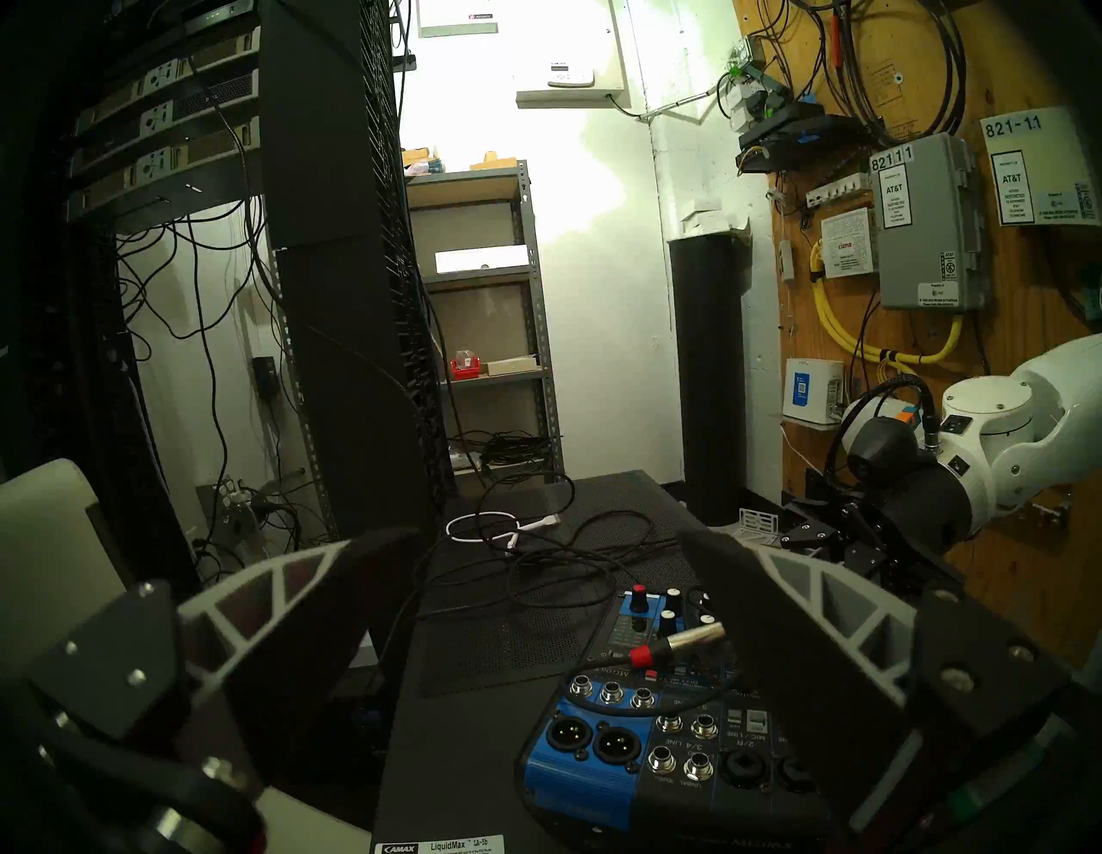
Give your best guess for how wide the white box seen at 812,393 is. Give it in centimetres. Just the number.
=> 18.1
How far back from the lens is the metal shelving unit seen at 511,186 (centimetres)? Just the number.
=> 151.1
